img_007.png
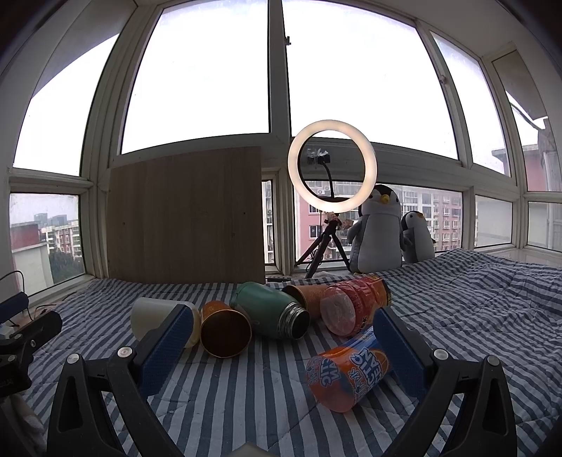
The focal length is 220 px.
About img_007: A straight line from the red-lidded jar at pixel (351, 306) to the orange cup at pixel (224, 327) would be 183 mm long.
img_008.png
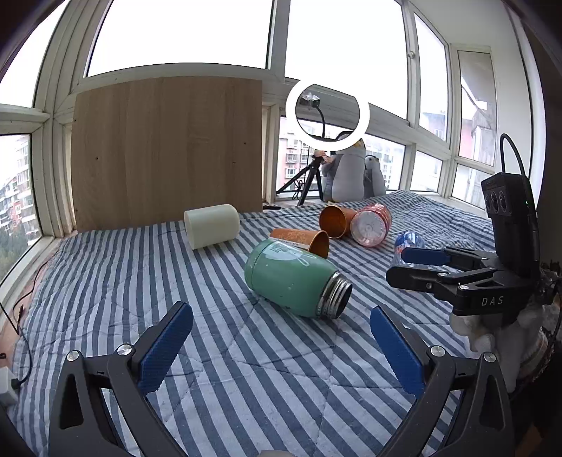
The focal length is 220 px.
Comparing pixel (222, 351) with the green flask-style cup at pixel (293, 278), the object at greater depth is the green flask-style cup at pixel (293, 278).
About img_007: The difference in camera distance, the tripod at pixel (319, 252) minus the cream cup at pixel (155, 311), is 343 mm.
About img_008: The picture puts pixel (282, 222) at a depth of 544 mm.
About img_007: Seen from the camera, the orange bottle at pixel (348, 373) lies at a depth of 153 mm.
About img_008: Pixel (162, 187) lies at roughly 484 mm from the camera.
